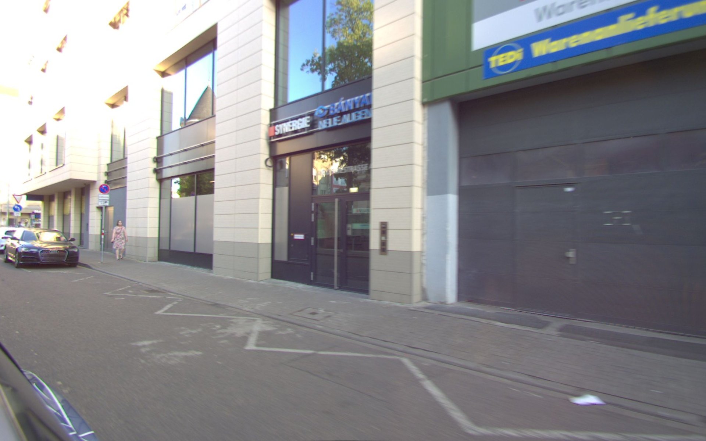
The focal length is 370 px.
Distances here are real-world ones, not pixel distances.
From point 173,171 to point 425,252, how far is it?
38.6 ft

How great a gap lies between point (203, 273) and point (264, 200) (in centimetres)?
382

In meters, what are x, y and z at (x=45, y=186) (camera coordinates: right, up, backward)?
(-19.83, 2.10, -24.08)

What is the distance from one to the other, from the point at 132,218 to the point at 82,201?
11042mm

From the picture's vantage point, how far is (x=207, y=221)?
13.4 m

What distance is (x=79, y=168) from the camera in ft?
66.4

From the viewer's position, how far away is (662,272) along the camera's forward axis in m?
5.36

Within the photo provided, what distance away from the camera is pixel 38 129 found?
26074mm

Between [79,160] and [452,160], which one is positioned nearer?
[452,160]

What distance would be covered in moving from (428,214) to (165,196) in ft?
44.4

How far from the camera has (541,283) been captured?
6.35 m

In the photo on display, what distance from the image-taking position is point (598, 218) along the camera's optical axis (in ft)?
19.3

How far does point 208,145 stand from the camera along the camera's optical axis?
13096 mm

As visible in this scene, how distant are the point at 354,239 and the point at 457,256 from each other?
18.7 meters

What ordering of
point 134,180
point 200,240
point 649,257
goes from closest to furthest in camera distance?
point 649,257, point 200,240, point 134,180

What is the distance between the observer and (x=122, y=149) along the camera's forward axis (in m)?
19.4

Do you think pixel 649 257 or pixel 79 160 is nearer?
pixel 649 257

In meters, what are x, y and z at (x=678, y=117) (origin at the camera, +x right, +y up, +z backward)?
(4.75, 1.42, -5.26)

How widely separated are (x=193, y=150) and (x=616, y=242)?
1330 cm

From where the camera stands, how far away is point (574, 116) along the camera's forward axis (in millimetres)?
6144

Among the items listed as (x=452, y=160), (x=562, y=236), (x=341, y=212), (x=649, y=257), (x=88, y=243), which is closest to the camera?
(x=649, y=257)

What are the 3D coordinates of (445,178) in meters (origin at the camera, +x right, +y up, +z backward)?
(1.91, 0.78, -7.16)
